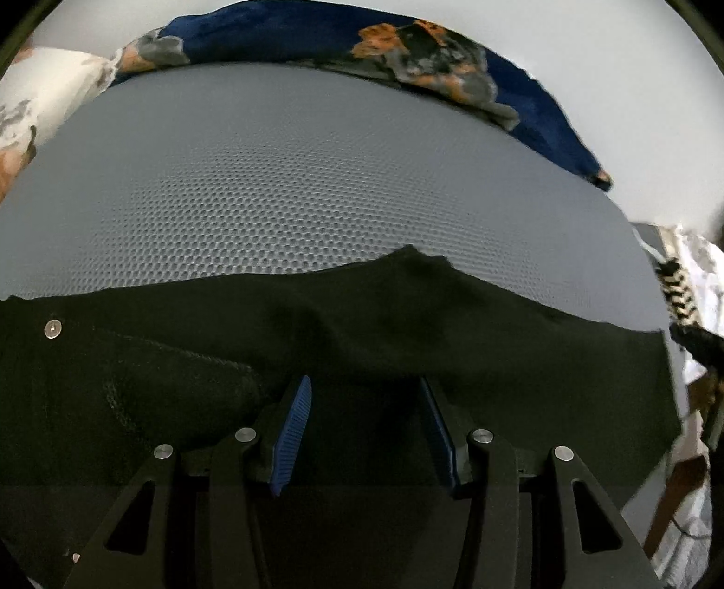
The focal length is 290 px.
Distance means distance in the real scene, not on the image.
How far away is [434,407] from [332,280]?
0.283 feet

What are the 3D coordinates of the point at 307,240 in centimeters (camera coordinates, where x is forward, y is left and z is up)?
(17.4, 3.4, 3.4)

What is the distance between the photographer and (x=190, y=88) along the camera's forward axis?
0.239 metres

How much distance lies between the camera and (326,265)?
0.170 m

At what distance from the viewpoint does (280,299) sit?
135 mm

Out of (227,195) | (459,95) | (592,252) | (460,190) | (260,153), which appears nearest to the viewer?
(227,195)

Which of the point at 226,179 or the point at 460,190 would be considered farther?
the point at 460,190

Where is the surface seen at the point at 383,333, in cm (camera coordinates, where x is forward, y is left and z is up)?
(14.1, -1.1, -1.9)

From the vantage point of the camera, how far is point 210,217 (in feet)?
0.536

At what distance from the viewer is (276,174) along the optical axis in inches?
7.67

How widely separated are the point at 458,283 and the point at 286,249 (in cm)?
10.7

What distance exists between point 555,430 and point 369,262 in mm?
164

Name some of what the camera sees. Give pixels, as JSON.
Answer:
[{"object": "white floral pillow", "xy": [31, 107]}, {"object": "grey mesh mattress", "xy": [291, 186]}]

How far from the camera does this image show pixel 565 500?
4.4 cm

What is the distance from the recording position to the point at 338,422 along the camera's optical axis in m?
0.118

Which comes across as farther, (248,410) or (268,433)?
(248,410)

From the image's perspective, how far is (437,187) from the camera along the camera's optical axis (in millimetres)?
239

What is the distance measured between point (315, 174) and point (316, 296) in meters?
0.112
